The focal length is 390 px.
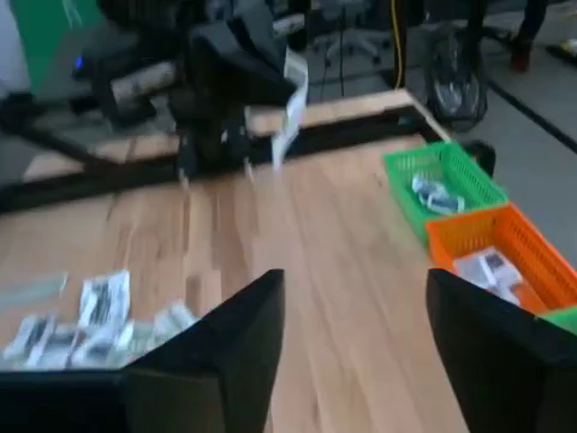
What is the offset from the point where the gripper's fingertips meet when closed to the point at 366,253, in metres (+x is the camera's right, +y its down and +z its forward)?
(0.079, 0.028, 0.383)

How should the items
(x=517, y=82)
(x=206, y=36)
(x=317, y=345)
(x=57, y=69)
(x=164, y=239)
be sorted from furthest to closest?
(x=517, y=82)
(x=57, y=69)
(x=164, y=239)
(x=317, y=345)
(x=206, y=36)

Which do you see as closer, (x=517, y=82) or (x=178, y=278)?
(x=178, y=278)

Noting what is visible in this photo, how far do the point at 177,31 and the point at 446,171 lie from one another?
437mm

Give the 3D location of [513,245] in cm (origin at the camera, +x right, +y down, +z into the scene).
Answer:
(26.5, 3.5, 43.3)

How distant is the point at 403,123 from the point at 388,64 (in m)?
2.68

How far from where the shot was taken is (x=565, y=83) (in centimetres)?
246.9

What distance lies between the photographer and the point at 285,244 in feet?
1.72

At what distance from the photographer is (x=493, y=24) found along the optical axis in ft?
10.43

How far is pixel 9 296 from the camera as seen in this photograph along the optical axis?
527mm

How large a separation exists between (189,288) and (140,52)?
0.31m

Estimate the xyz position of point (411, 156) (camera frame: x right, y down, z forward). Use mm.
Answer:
(180, -87, 554)

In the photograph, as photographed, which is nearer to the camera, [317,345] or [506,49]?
[317,345]

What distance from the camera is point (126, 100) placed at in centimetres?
25.3

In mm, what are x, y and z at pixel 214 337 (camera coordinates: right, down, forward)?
(-13, 21, 68)

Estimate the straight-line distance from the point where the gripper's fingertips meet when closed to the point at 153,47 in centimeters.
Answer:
25.1

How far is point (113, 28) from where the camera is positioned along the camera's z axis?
31.7 centimetres

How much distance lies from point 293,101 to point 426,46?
2.17 m

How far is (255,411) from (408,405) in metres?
0.32

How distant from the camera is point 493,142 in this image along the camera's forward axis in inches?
82.07

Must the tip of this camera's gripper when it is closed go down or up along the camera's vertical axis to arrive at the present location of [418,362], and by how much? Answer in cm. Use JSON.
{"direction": "down", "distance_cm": 12.6}

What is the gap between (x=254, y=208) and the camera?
23.29 inches

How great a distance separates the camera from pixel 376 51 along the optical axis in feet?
10.49

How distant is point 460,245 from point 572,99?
2.58m

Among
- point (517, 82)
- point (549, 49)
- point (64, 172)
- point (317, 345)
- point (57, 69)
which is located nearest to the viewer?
point (317, 345)

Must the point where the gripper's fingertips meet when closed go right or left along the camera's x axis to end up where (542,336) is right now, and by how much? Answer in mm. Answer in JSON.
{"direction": "right", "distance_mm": 23}
